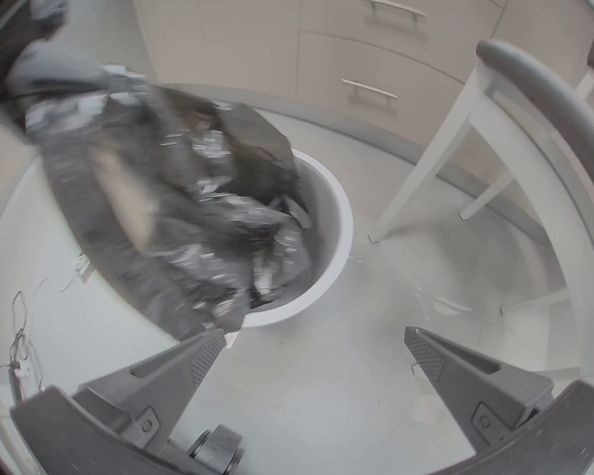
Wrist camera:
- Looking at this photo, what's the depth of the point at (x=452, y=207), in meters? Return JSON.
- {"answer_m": 0.520}
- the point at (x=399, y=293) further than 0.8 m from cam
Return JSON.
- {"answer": false}
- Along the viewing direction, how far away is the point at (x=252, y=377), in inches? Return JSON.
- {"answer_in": 13.2}
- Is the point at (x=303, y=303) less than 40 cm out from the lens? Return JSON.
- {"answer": true}
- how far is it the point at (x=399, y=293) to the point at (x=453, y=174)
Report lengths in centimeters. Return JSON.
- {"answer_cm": 48.3}
